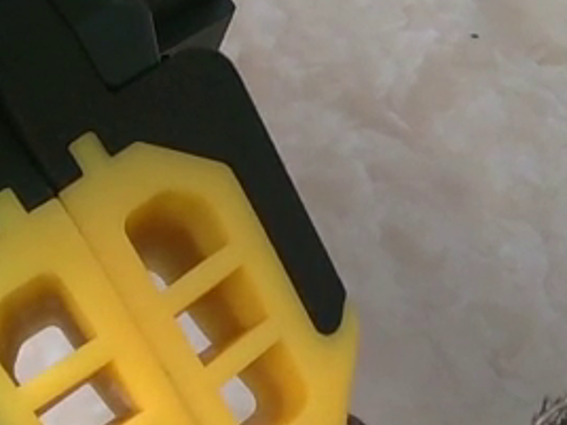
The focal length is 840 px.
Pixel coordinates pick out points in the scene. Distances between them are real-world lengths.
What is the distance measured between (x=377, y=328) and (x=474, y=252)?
6.3 cm

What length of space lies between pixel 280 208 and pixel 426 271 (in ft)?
0.94

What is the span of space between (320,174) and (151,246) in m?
0.30

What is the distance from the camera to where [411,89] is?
0.45 meters

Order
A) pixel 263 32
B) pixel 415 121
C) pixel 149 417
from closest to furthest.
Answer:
pixel 149 417 → pixel 415 121 → pixel 263 32

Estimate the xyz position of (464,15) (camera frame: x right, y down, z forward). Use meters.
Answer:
(0.101, -0.110, 0.485)

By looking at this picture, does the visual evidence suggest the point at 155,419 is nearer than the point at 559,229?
Yes

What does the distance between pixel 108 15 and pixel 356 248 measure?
30.0 cm

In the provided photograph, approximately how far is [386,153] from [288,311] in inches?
12.73

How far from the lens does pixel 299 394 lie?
0.10 meters

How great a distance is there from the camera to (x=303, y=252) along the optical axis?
10.3 cm

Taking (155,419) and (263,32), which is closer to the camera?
(155,419)

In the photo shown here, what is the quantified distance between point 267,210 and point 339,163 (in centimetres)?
31.4

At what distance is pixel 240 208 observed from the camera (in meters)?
0.10

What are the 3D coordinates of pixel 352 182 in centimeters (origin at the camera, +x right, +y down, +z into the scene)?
(3.2, -1.4, 40.7)

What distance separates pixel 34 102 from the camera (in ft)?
0.29

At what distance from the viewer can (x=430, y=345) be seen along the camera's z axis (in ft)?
1.18

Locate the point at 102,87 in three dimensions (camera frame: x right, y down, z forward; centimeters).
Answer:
(-2.0, -1.4, 9.1)

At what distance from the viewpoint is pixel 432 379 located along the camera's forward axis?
0.35m

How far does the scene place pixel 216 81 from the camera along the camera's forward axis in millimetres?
97

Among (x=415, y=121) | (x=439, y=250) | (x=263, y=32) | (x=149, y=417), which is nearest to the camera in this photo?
(x=149, y=417)

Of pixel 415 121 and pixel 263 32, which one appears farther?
pixel 263 32

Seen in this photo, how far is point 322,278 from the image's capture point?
4.12 inches
